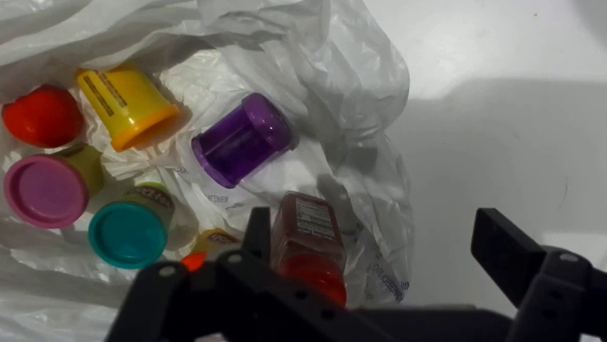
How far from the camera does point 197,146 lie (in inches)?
10.10

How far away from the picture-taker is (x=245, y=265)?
11.2cm

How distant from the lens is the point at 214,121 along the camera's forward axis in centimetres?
28.2

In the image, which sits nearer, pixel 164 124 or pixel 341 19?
pixel 341 19

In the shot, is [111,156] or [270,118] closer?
[270,118]

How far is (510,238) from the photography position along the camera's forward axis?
132mm

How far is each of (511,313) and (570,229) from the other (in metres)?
0.095

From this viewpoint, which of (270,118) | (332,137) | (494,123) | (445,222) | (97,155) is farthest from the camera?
(445,222)

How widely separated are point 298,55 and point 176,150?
0.434ft

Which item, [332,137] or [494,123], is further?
[494,123]

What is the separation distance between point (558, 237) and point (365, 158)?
222 mm

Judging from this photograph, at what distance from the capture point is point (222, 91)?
0.275 m

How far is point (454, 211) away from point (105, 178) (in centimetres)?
27.8

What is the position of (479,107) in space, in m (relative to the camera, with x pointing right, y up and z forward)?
(0.135, 0.049, 0.293)

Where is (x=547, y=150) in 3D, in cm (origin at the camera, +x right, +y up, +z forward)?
(19.6, 1.6, 30.6)

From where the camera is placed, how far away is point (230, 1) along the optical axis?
194 millimetres

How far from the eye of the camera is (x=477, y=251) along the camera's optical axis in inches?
6.16

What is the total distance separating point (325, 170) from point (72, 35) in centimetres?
18.7

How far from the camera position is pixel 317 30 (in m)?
0.192

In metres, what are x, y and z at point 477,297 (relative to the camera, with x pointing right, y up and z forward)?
(0.161, -0.117, 0.354)

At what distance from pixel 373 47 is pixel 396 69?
0.064 ft

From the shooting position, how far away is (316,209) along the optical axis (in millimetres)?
283

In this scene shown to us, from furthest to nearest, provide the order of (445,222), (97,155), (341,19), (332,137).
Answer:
(445,222), (97,155), (332,137), (341,19)
